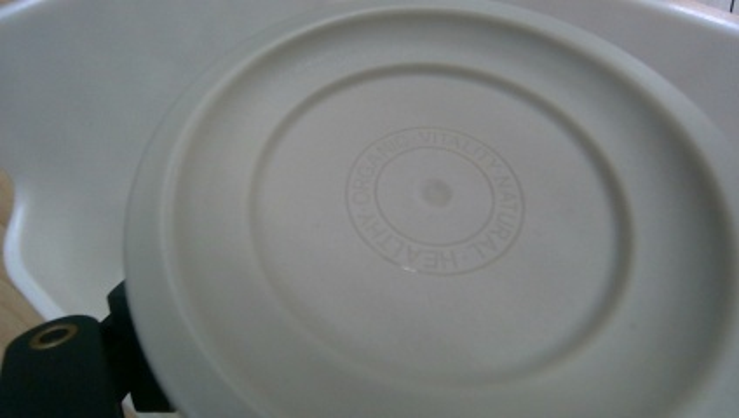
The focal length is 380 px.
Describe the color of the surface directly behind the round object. White or off-white
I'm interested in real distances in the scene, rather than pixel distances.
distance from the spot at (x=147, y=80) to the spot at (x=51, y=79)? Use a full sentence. A string stretched from the spot at (x=147, y=80) to the spot at (x=51, y=79) would measure 2.6 cm.
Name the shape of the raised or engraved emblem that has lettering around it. A circular ring
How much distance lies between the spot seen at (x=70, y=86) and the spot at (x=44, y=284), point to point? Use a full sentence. The vector from the spot seen at (x=70, y=86) to the spot at (x=44, y=284) has a length of 5.4 cm.
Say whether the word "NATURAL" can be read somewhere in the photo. Yes, the word "NATURAL" can be read.
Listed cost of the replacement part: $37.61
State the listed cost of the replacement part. $37.61
